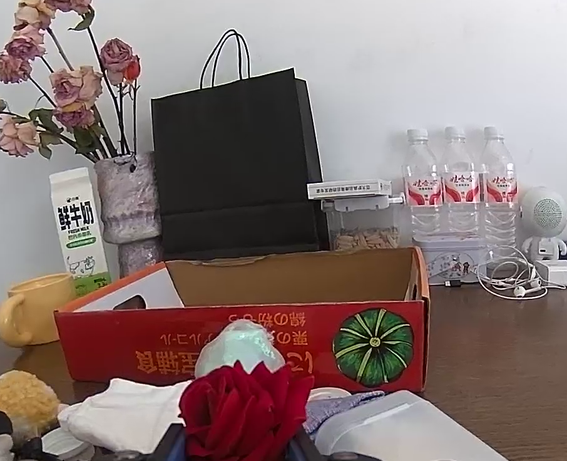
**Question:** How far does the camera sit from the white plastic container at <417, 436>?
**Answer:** 186 millimeters

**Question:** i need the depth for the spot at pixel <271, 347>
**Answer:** 289 millimeters

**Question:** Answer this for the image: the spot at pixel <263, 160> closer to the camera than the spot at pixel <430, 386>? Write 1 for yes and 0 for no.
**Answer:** 0

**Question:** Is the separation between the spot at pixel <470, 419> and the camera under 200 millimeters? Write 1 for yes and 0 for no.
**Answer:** 0

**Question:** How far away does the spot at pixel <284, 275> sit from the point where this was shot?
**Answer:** 562 millimeters

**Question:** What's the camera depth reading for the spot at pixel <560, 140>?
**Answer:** 678 millimeters

